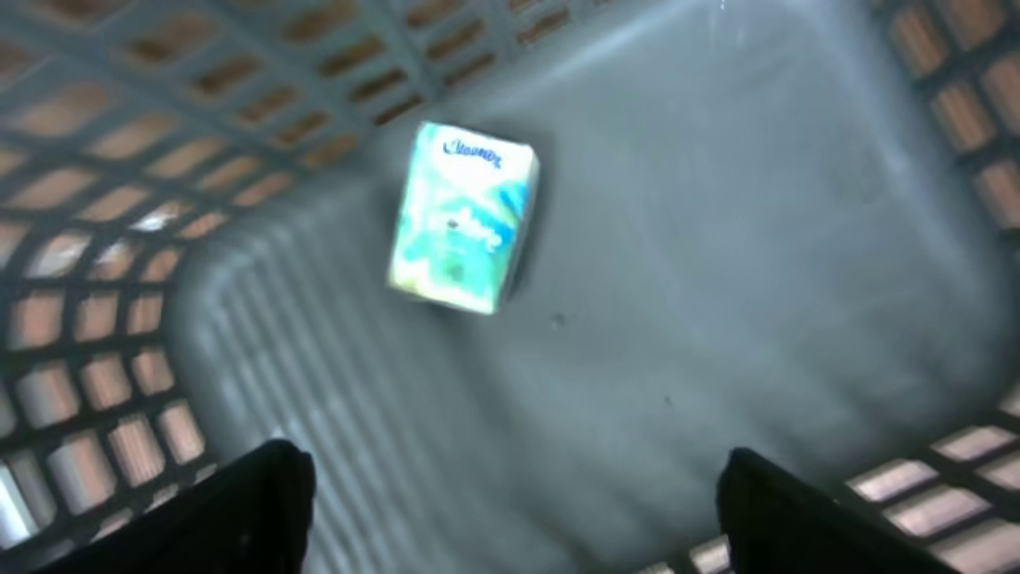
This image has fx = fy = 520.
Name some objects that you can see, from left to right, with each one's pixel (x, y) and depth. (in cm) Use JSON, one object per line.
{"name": "blue green tissue pack", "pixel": [467, 203], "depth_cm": 21.9}
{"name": "gray plastic basket", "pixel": [784, 230], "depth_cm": 23.4}

